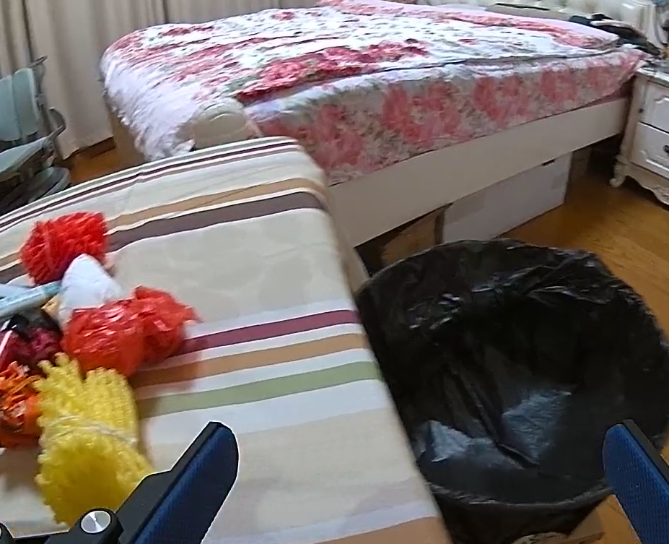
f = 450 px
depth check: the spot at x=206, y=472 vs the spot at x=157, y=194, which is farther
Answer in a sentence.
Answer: The spot at x=157, y=194 is farther.
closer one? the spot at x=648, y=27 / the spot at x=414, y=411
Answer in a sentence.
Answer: The nearer one is the spot at x=414, y=411.
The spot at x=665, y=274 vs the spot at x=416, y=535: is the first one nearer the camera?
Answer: no
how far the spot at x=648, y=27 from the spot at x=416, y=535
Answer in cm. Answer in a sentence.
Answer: I'd say 222.1 centimeters.
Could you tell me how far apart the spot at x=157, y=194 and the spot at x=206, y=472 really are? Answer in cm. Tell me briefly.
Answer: Approximately 36.5 centimeters.
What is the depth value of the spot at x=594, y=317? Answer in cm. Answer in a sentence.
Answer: The spot at x=594, y=317 sits about 34.6 centimeters away.
